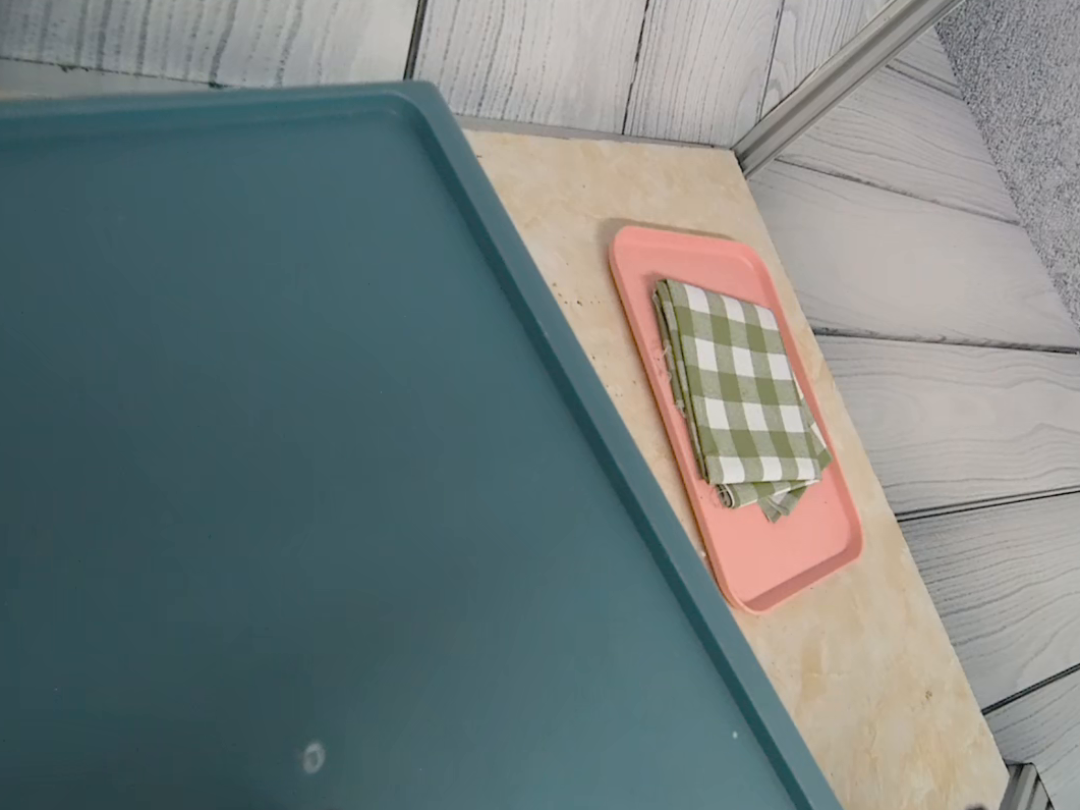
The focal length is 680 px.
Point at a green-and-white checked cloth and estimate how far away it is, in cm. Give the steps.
Location: (739, 398)
Endpoints: (694, 287), (785, 513)
Apparent size = sqrt((785 - 694)**2 + (513 - 287)**2) = 244 px
Actual size ~ 19.5 cm
Depth = focal length * actual size / apparent size = 680 * 19.5 / 244 = 54.3 cm
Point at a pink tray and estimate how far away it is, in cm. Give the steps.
Location: (765, 559)
Endpoints: (680, 232), (801, 589)
Apparent size = sqrt((801 - 680)**2 + (589 - 232)**2) = 377 px
Actual size ~ 30.4 cm
Depth = focal length * actual size / apparent size = 680 * 30.4 / 377 = 54.8 cm
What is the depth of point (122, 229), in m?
0.111
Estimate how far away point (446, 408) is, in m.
0.137
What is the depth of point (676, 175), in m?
0.648
